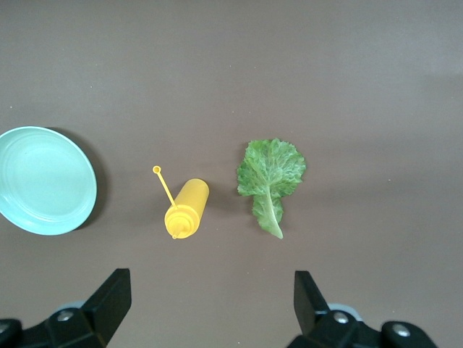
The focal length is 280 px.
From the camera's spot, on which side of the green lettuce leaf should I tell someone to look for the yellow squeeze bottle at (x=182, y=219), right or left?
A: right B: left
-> B
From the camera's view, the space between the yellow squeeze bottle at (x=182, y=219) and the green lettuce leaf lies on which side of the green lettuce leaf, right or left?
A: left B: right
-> A
